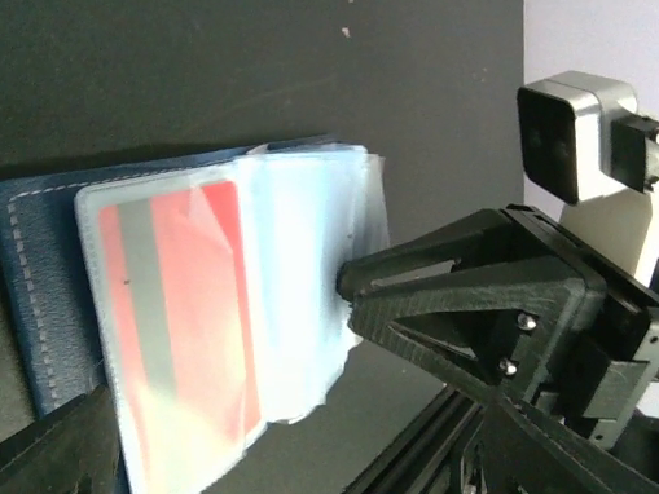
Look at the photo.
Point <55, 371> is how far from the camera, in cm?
11.6 cm
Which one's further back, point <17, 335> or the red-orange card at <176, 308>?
The red-orange card at <176, 308>
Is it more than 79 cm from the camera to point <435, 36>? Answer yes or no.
No
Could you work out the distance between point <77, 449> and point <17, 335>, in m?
0.047 m
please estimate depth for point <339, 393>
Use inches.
9.6 in
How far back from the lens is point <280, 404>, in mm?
184 mm
